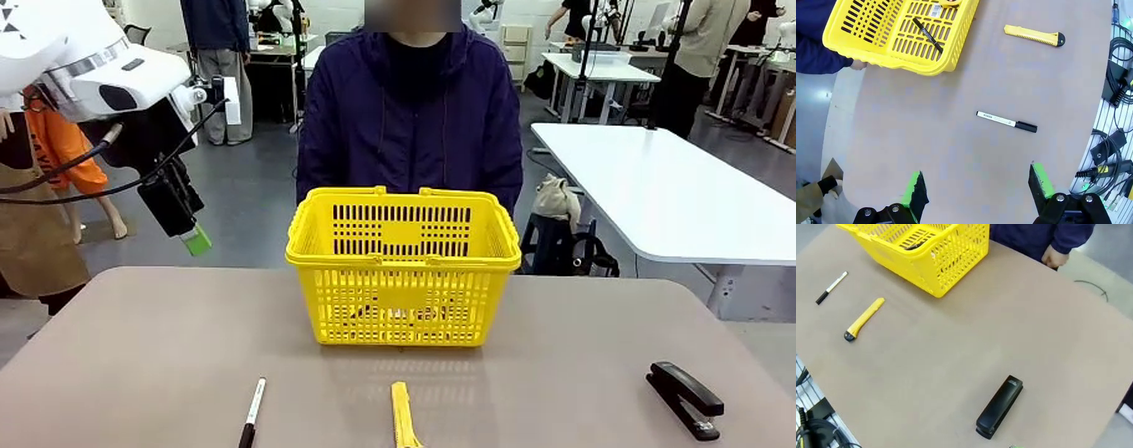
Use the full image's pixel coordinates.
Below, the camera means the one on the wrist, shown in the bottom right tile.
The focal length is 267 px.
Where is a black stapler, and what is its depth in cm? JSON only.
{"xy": [998, 406], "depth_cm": 43.8}
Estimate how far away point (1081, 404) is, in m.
0.421
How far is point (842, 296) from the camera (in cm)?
81.7
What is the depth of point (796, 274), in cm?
100.2
